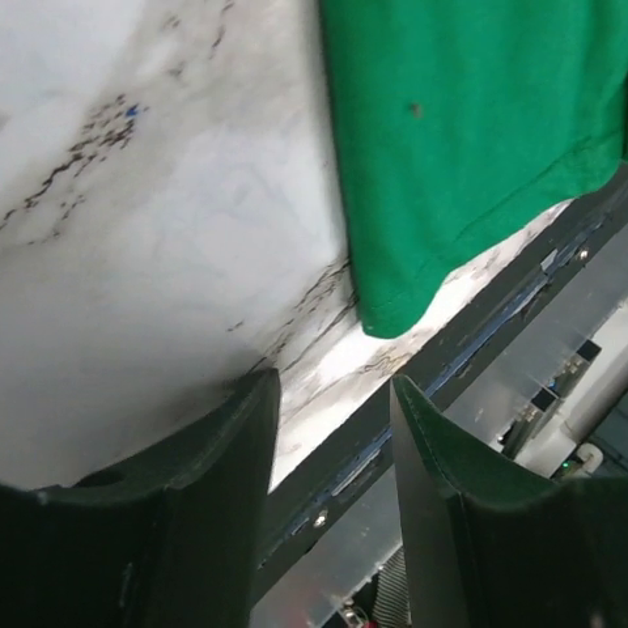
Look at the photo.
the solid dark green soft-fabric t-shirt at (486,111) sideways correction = 4.1 cm right
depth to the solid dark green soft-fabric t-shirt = 13.4 cm
